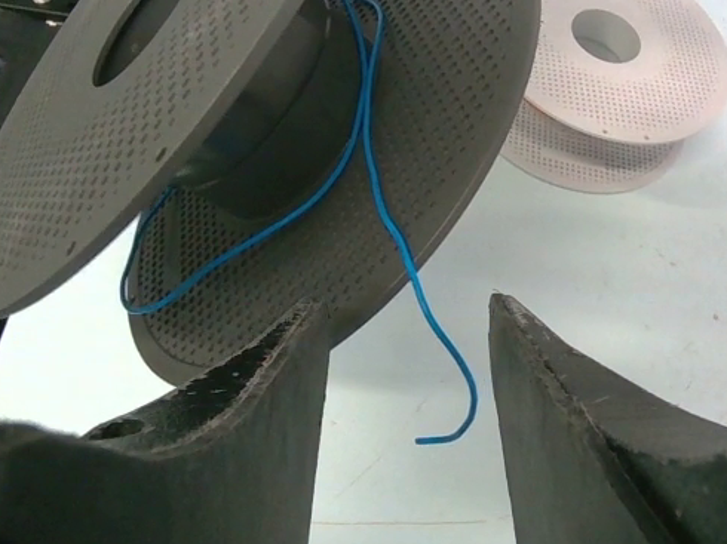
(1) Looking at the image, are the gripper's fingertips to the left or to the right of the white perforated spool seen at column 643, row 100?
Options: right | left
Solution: left
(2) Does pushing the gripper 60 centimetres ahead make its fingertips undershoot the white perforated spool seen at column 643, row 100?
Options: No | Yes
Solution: No
